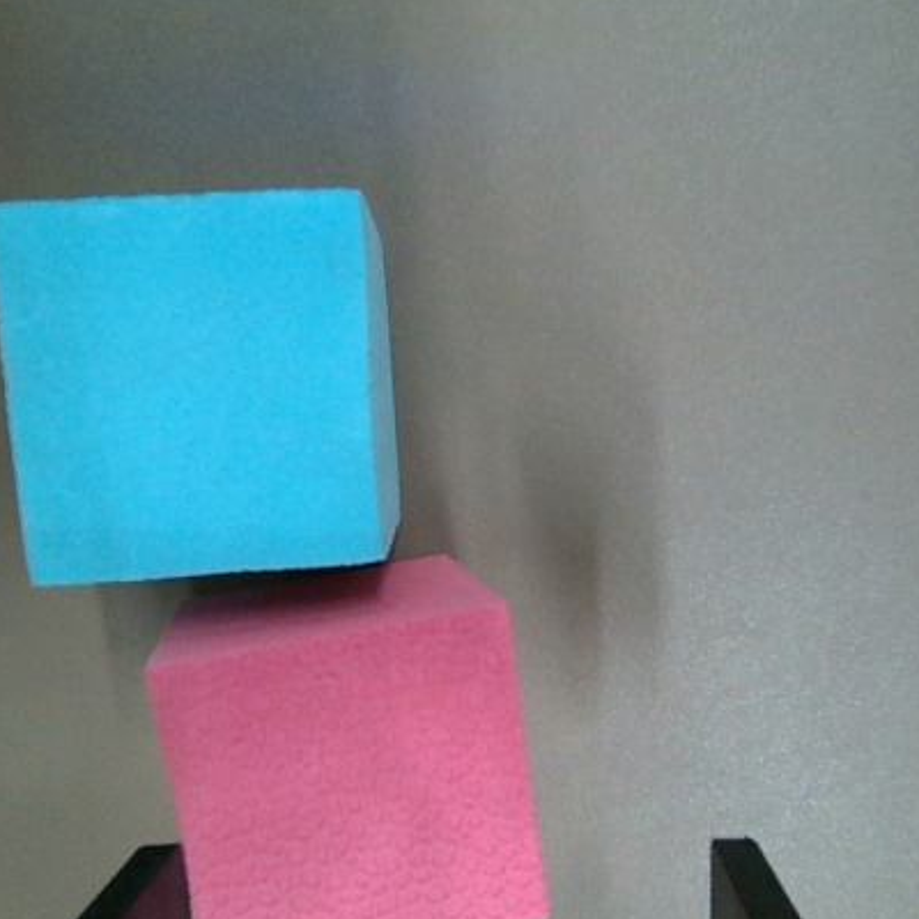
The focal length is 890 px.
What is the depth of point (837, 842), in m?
0.216
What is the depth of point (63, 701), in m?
0.214
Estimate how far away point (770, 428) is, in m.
0.202
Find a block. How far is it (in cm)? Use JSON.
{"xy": [196, 341], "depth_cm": 14.0}
